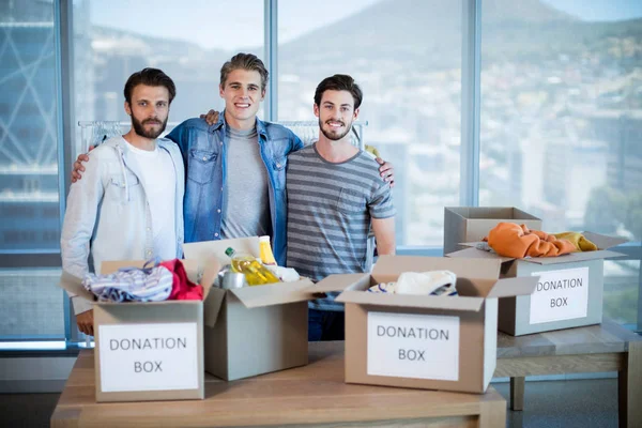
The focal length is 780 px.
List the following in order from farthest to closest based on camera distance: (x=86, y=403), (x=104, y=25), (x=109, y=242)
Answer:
(x=104, y=25)
(x=109, y=242)
(x=86, y=403)

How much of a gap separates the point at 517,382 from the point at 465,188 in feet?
3.49

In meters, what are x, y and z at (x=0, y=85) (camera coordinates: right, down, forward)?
(-1.64, -0.66, 3.97)

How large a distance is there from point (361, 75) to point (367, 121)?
441 millimetres

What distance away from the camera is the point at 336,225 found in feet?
8.95

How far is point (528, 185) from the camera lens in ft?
13.7

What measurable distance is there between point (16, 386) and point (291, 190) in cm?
219

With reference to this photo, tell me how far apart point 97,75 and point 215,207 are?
1.59m

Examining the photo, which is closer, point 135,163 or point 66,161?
point 135,163

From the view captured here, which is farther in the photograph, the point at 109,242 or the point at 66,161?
the point at 66,161

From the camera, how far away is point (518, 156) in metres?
4.18

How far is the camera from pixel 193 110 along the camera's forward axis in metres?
4.11

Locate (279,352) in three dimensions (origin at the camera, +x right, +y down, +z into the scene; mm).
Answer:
(-102, 344, 1928)

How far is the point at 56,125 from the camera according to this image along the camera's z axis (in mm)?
4031

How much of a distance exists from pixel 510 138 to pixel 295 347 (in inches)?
101

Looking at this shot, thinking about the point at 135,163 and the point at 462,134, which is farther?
the point at 462,134

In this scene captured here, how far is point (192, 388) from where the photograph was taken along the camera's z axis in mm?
1730

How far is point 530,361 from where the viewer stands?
225 centimetres

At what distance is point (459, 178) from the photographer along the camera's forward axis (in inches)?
165

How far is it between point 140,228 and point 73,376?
2.61 feet

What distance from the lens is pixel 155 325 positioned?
66.8 inches

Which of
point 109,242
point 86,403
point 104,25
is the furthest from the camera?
point 104,25

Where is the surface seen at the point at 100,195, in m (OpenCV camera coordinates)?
(-0.73, -0.06, 2.56)
